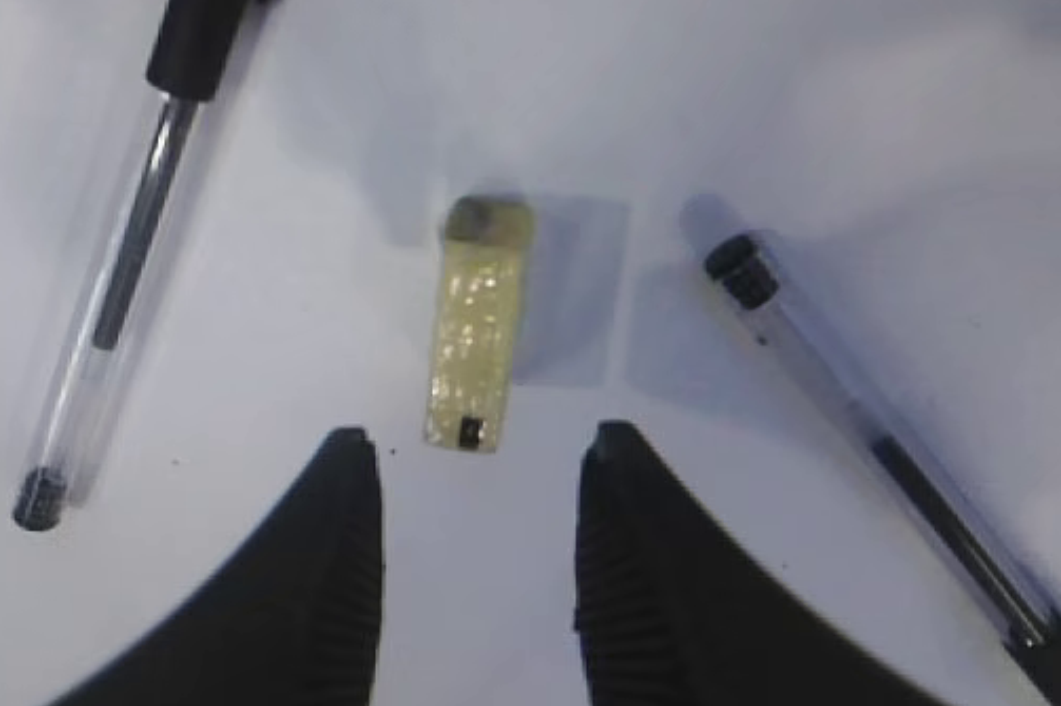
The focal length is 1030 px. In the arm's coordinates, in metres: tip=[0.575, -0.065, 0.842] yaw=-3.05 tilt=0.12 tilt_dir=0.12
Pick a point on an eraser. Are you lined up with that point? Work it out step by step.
Eraser: at (479, 321)
Spot straight below the gripper: (491, 344)
Error right in the picture ≈ -0.002 m
Error up in the picture ≈ 0.003 m
Picture right, in the arm's axes = (cos(yaw), sin(yaw)) = (cos(-3.05), sin(-3.05)) = (-0.996, -0.091)
Picture up, in the arm's axes = (-sin(yaw), cos(yaw)) = (0.091, -0.996)
Move = error right × picture right + error up × picture up = -0.002 × (-0.996, -0.091) + 0.003 × (0.091, -0.996) = (0.002, -0.003) m
New position = tip + move = (0.575, -0.065) + (0.002, -0.003) = (0.577, -0.068) m
Length of the move = √(0.002² + (-0.003)²) = 0.004 m
Lined up (within 0.02 m)? 0.004 < 0.02, so yes
